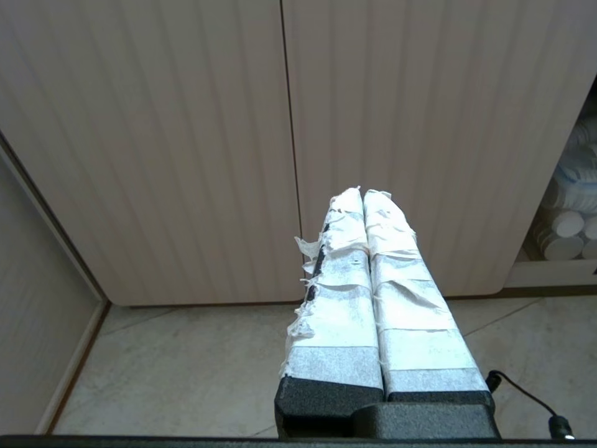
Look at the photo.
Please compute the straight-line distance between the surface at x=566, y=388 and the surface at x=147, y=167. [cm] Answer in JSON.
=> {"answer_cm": 86.0}
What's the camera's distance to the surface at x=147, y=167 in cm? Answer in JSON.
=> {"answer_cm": 65.1}
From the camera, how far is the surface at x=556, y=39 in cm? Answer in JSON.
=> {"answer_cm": 49.2}
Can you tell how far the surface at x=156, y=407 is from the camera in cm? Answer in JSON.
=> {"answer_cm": 77.9}
